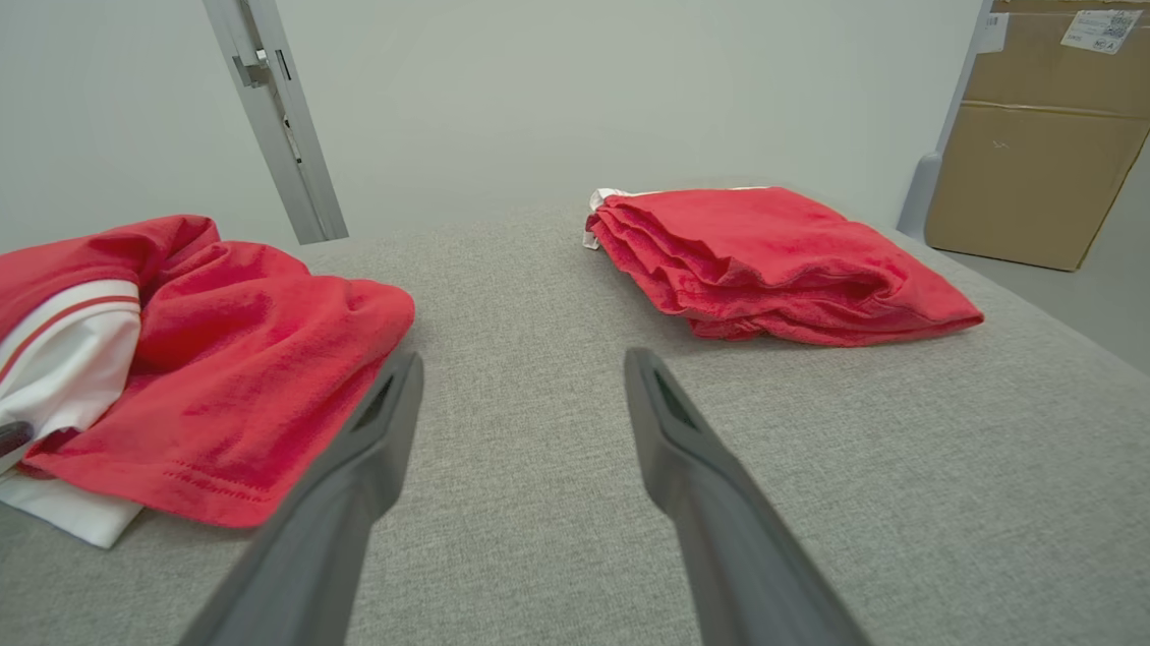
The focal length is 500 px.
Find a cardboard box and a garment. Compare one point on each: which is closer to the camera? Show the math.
Cardboard box: pixel (1031, 206), depth: about 89.0 cm
Garment: pixel (751, 261), depth: about 25.8 cm
Depths: 25.8 < 89.0
Answer: garment
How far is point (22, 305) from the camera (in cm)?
23.4
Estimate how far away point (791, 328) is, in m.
0.252
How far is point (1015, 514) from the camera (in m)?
0.180
